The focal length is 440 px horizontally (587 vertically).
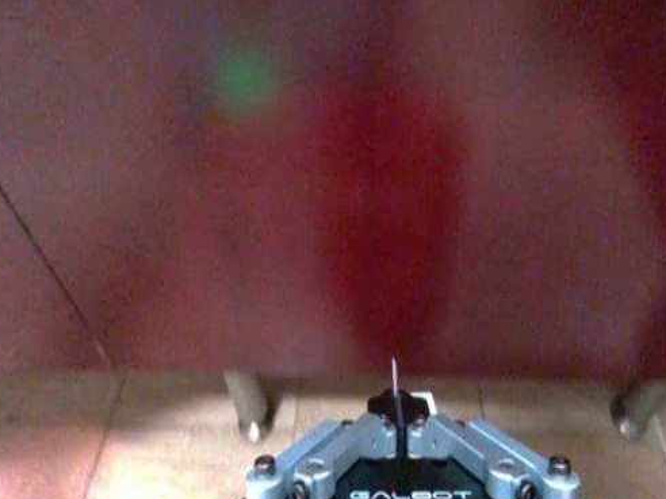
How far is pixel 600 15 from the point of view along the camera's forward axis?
0.915 feet

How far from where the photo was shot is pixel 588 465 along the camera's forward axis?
635 mm

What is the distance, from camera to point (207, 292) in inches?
18.46

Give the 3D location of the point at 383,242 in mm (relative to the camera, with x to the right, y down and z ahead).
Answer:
(48, -4, 410)

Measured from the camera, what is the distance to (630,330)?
455 mm

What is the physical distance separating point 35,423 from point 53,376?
6.6cm

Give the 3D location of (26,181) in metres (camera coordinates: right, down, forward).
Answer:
(-0.260, -0.043, 0.400)

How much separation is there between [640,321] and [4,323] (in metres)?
0.703

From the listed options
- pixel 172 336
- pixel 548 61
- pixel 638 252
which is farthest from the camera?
pixel 172 336

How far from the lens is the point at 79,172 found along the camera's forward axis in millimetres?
391

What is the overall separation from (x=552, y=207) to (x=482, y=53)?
0.134 metres

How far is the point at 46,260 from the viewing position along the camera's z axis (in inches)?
18.08

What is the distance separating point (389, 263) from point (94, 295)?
0.311m

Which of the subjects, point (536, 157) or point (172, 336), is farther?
point (172, 336)

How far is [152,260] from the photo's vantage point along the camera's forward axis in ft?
1.464

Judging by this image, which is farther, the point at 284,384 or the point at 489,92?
the point at 284,384

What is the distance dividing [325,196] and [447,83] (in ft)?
0.414

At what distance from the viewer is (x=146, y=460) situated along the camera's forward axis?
708 mm

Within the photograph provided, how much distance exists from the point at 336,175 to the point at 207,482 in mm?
480

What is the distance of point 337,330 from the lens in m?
0.491

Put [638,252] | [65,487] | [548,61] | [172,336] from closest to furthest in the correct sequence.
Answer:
1. [548,61]
2. [638,252]
3. [172,336]
4. [65,487]

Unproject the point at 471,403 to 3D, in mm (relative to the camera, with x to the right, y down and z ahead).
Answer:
(230, 192, 705)

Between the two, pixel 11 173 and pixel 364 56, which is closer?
pixel 364 56
